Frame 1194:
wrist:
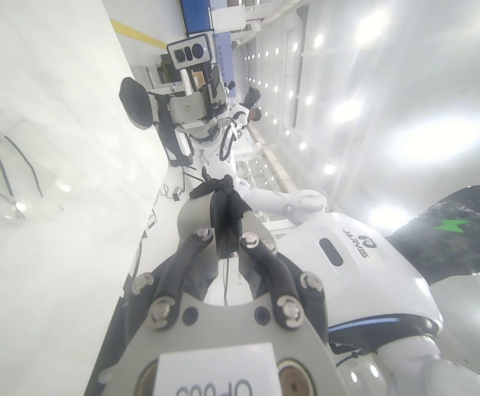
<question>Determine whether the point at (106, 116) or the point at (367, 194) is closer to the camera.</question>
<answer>The point at (106, 116).</answer>
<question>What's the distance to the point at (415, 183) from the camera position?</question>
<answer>10.3 feet.</answer>
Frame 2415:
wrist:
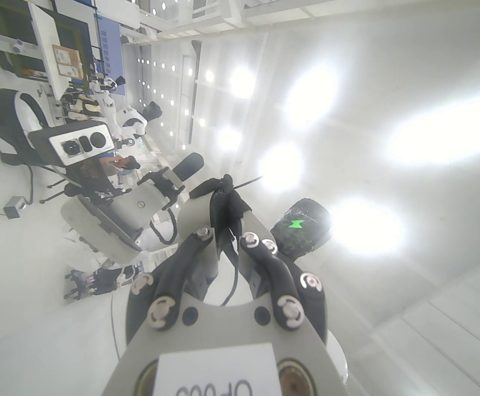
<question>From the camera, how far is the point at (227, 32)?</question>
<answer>10.3 feet.</answer>
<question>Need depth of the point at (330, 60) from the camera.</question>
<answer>7.0 feet.</answer>
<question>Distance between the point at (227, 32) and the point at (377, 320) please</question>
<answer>17.2 feet.</answer>
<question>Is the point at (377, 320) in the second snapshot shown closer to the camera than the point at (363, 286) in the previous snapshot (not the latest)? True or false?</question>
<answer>False.</answer>
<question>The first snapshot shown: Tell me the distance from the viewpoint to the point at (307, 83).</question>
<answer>16.0 feet.</answer>
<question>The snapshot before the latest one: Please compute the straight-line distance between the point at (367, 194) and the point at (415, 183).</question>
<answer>2.8 feet.</answer>
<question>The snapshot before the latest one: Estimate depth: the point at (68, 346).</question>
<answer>0.8 feet.</answer>
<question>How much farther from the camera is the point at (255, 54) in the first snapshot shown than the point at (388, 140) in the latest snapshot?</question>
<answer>14.7 feet.</answer>
